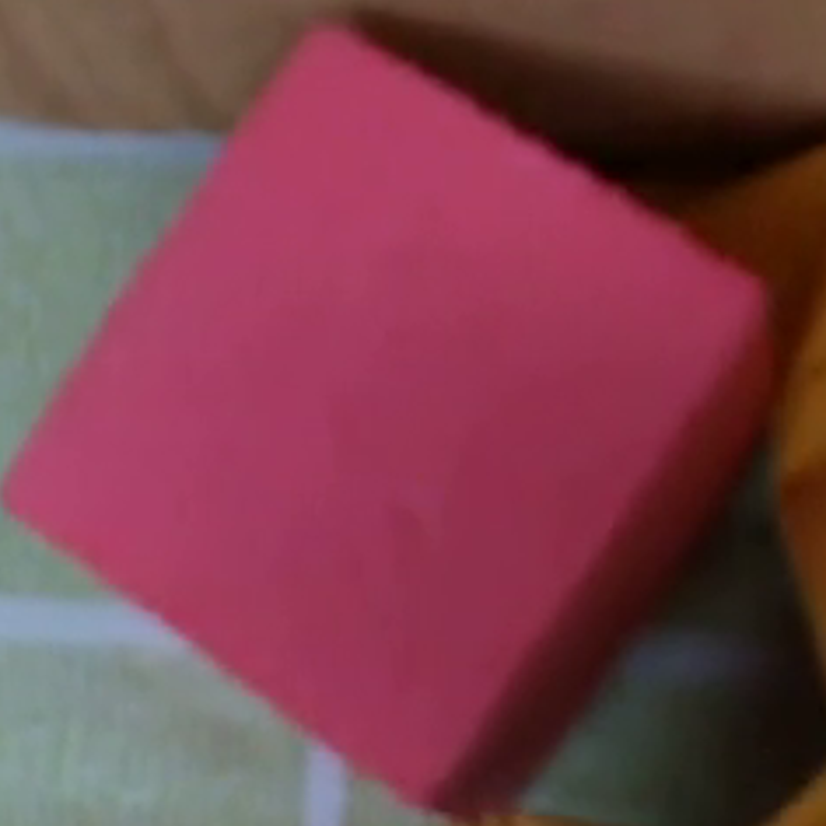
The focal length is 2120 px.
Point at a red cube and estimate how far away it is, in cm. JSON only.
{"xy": [407, 421], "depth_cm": 14.1}
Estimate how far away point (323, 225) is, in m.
0.144
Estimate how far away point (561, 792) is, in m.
0.172
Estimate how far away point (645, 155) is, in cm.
17.0
